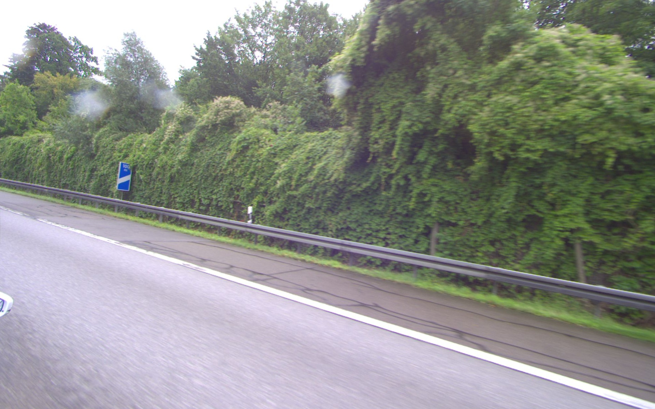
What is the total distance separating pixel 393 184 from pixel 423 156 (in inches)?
60.1

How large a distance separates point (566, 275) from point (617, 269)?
104cm

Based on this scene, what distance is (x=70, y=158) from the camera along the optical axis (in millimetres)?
23628

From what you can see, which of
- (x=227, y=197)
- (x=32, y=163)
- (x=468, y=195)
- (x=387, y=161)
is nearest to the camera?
(x=468, y=195)

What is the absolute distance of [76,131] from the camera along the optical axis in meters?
21.2

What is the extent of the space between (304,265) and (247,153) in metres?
7.32

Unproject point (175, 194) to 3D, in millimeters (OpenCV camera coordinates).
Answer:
(-7982, -953, 17553)

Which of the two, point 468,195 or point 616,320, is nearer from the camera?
point 616,320

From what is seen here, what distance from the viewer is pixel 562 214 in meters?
8.30

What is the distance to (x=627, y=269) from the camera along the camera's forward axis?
8.23 meters

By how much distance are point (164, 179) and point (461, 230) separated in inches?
581

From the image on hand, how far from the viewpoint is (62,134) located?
68.9 feet

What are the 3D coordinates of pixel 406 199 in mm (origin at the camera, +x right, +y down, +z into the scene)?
(2444, -431, 10644)

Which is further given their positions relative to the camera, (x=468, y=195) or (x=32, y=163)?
(x=32, y=163)

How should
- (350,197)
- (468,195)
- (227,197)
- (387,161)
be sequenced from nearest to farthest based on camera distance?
(468,195) → (387,161) → (350,197) → (227,197)

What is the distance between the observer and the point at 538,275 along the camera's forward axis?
7.48 meters

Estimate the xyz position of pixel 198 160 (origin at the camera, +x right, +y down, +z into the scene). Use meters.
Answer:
(-6.39, -2.52, 16.46)

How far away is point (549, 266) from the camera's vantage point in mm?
9044

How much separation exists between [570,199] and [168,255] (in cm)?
984

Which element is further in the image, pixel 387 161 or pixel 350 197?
pixel 350 197

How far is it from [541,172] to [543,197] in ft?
2.02

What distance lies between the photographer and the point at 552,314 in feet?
22.8

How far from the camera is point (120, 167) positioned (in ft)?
61.2
